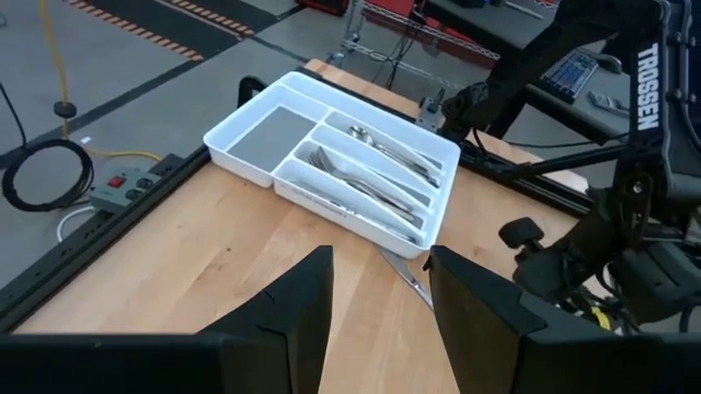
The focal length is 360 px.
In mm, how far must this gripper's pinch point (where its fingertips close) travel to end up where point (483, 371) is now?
44

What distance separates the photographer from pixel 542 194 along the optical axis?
74.9 cm

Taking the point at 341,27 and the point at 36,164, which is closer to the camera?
the point at 36,164

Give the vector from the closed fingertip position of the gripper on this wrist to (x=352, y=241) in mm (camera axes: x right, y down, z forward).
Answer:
(-12, 43, 438)

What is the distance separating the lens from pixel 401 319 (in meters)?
0.479

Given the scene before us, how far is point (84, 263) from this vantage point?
0.411m

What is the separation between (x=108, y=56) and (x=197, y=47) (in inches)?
21.86

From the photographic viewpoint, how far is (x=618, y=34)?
1.323 ft

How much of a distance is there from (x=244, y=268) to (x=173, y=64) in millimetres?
2273

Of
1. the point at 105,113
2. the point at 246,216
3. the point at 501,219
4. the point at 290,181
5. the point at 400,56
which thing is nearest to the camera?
the point at 246,216

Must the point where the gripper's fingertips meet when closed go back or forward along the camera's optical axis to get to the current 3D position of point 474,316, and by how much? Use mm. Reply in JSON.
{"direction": "back", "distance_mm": 34}

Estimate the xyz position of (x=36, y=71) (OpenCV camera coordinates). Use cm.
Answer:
(-169.6, -69.2, 188.4)

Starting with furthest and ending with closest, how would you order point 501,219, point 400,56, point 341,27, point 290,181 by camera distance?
point 341,27, point 400,56, point 501,219, point 290,181

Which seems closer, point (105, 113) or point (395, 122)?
point (395, 122)

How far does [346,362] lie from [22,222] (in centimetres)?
151.4

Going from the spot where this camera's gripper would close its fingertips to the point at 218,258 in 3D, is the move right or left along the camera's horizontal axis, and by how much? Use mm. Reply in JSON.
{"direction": "left", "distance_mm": 188}

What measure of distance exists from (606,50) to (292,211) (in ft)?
5.181

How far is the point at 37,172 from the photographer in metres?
1.421

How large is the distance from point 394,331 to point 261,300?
0.431m

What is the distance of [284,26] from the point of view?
3.058 meters

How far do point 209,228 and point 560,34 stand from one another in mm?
543

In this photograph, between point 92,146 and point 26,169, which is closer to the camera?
point 26,169

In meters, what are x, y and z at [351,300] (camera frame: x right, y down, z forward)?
(-0.003, 0.134, 0.478)

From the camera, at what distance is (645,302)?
0.356m

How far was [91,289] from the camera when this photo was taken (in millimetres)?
400

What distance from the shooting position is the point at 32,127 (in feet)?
5.339

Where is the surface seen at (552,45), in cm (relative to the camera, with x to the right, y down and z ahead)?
(27.6, -21.5, 48.7)
